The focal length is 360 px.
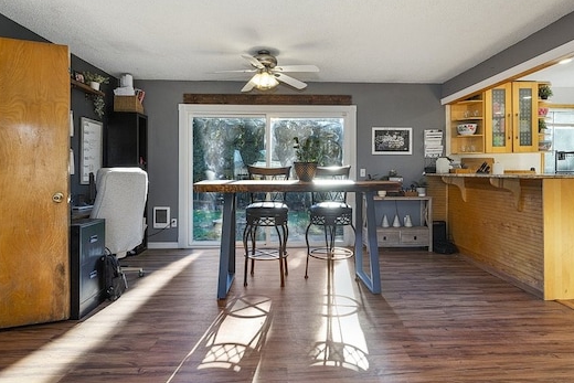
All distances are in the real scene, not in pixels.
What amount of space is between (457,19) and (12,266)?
149 inches

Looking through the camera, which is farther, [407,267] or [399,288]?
[407,267]

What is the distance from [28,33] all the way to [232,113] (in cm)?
236

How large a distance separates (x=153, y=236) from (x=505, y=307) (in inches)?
166

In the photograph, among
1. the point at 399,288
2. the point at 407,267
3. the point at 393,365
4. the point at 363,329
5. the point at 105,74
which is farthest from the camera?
the point at 105,74

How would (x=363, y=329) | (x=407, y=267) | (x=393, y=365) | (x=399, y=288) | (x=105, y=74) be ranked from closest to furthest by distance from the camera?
(x=393, y=365) < (x=363, y=329) < (x=399, y=288) < (x=407, y=267) < (x=105, y=74)

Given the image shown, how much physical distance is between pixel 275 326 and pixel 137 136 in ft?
10.6

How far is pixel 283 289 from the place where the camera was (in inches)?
127

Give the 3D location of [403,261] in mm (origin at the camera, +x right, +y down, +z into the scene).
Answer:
(1375, 815, 4224)

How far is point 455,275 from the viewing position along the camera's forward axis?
3.64 metres

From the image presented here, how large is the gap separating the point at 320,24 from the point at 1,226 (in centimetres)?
279

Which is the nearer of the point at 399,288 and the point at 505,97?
the point at 399,288

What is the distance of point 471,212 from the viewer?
4.23 m

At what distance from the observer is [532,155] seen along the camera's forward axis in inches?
202

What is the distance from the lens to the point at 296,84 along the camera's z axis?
379cm

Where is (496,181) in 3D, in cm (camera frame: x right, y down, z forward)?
(205, -10, 346)

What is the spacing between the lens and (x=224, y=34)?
130 inches

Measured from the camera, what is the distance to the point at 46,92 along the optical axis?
8.05 ft

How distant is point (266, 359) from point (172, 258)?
2.75 m

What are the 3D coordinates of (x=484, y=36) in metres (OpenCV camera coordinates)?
(1.86, -1.46, 3.29)

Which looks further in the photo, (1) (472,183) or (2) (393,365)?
(1) (472,183)

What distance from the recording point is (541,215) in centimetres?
293

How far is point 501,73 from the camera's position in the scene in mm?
3681
